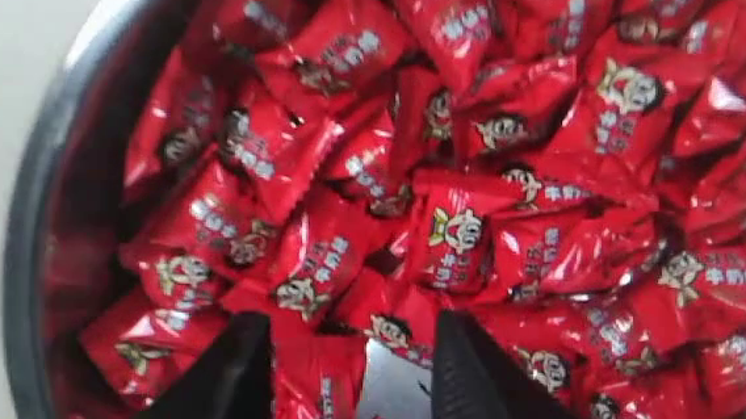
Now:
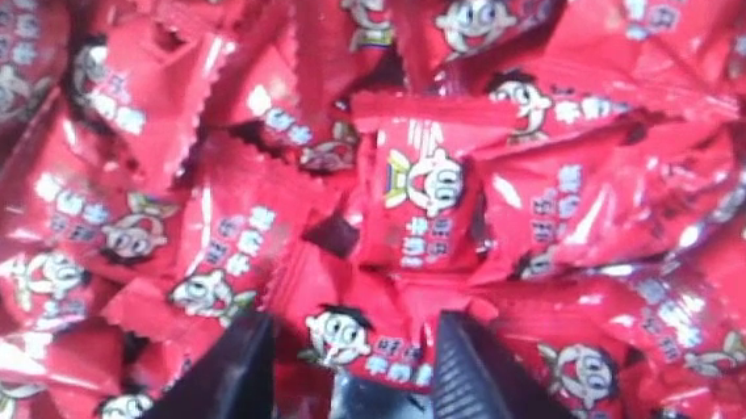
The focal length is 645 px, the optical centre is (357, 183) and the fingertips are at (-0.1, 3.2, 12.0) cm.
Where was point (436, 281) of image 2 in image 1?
[454, 299]
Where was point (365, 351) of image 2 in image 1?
[405, 346]
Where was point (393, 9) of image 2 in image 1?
[453, 121]
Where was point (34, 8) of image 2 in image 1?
[212, 90]
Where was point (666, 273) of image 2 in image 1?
[606, 306]
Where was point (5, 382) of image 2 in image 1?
[146, 346]
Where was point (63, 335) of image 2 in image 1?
[196, 314]
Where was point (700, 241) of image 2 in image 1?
[631, 283]
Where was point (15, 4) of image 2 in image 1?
[203, 87]
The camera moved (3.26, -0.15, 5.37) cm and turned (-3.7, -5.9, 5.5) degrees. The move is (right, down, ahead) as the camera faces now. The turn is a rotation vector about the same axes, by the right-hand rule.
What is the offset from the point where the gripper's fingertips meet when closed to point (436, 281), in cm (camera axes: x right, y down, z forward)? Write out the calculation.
Same point in image 1: (454, 299)
Lens distortion: small
Corrected for the turn = (454, 299) rotated by (3.7, 5.9, -5.5) degrees = (531, 245)
Disparity in x = 531 - 436 = 95 px
Pixels from centre = 531 - 357 = 174 px
Depth = (focal length · move right - pixels from centre · move ahead) / disparity = (645 · 3.26 - 174 · 5.37) / 95 = (2102.7 - 934.38) / 95 = 1168.32 / 95 = 12.3 cm
Right of the camera = (x - centre x) · depth / focal length = (436 - 357) · 12.3 / 645 = 1.5 cm
Down from the camera = (y - centre y) · depth / focal length = (281 - 183) · 12.3 / 645 = 1.9 cm
Offset = (right, down, depth) - fingertips = (1.5, 1.9, 12.3) - (-0.1, 3.2, 12.0) = (1.6, -1.3, 0.3) cm
Between the fingers? maybe
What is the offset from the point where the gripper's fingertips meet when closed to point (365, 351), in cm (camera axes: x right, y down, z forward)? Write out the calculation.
Same point in image 1: (405, 346)
Lens distortion: small
Corrected for the turn = (405, 346) rotated by (3.7, 5.9, -5.5) degrees = (485, 296)
Disparity in x = 485 - 365 = 120 px
Pixels from centre = 485 - 357 = 128 px
Depth = (focal length · move right - pixels from centre · move ahead) / disparity = (645 · 3.26 - 128 · 5.37) / 120 = (2102.7 - 687.36) / 120 = 1415.34 / 120 = 11.8 cm
Right of the camera = (x - centre x) · depth / focal length = (365 - 357) · 11.8 / 645 = 0.1 cm
Down from the camera = (y - centre y) · depth / focal length = (351 - 183) · 11.8 / 645 = 3.1 cm
Offset = (right, down, depth) - fingertips = (0.1, 3.1, 11.8) - (-0.1, 3.2, 12.0) = (0.2, -0.1, -0.2) cm
Between the fingers? yes
